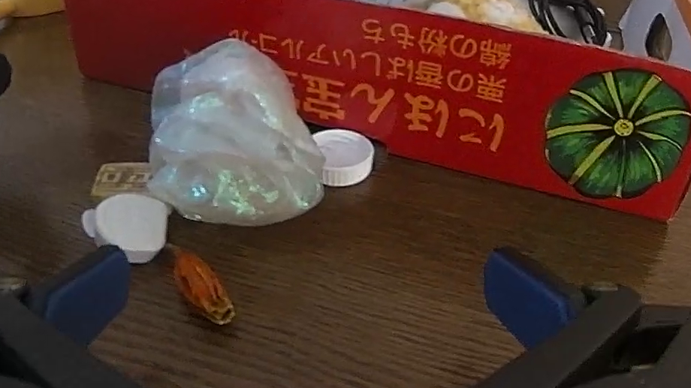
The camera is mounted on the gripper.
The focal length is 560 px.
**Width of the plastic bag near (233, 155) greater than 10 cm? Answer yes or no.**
no

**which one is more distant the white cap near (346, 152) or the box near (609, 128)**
the white cap

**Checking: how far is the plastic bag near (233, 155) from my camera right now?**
approximately 18.0 cm

